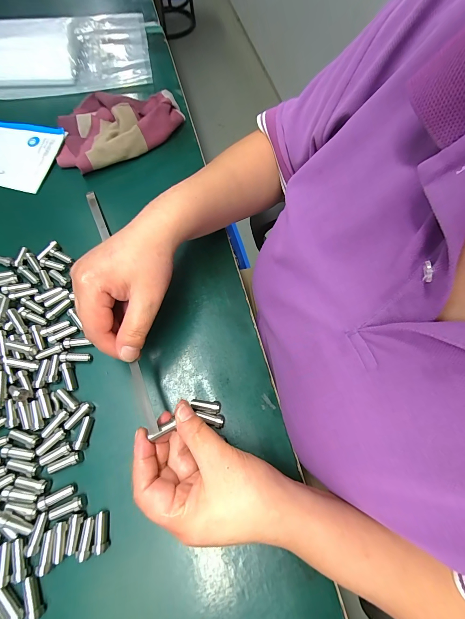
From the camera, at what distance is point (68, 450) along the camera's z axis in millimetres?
246

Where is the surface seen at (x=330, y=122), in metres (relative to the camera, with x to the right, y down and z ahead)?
(0.076, -0.145, 0.222)

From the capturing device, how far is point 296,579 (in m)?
0.222

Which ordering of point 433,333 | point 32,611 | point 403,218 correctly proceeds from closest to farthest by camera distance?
point 433,333 → point 403,218 → point 32,611

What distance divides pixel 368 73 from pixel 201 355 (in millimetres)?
257

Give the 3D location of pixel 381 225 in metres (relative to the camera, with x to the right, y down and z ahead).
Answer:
(0.096, -0.054, 0.187)

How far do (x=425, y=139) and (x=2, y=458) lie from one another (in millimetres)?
386

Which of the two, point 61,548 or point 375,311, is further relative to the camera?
point 61,548

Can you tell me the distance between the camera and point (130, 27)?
501 millimetres

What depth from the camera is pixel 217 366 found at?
0.930 ft

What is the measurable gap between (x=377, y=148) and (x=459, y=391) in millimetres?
155

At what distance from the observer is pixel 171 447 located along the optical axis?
9.07 inches

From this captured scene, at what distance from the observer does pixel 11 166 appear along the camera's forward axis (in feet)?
1.248

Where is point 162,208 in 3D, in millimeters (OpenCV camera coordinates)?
(-59, -85, 242)

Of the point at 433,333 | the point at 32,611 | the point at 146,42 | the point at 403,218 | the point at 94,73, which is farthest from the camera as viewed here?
the point at 146,42

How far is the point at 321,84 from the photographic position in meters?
0.248

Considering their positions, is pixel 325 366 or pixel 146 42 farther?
pixel 146 42

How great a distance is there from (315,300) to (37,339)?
264mm

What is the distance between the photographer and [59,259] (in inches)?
12.65

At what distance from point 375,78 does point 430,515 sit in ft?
0.893

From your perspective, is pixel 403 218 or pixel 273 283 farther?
pixel 273 283

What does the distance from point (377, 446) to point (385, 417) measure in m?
0.020

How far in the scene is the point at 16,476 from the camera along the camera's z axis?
238 millimetres
